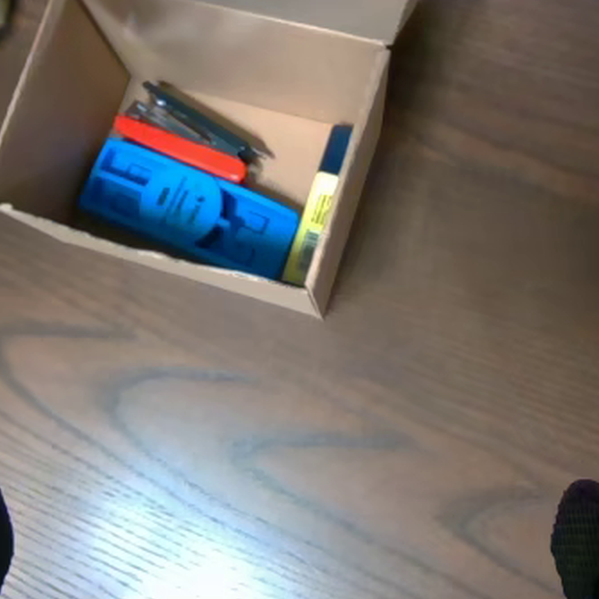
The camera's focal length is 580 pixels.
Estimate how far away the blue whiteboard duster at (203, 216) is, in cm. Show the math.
Physical size ≈ 14.3 cm
Edges: (92, 171), (289, 251)
Apparent size = √((289 - 92)² + (251 - 171)²) = 213 px
Depth = focal length · physical size / apparent size = 580 · 14.3 / 213 = 38.9 cm
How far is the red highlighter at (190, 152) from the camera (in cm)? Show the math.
Physical size ≈ 9.7 cm
Edges: (115, 124), (245, 174)
Apparent size = √((245 - 115)² + (174 - 124)²) = 139 px
Depth = focal length · physical size / apparent size = 580 · 9.7 / 139 = 40.5 cm
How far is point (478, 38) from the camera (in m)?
0.393
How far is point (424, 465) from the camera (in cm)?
35.8
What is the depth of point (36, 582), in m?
0.379
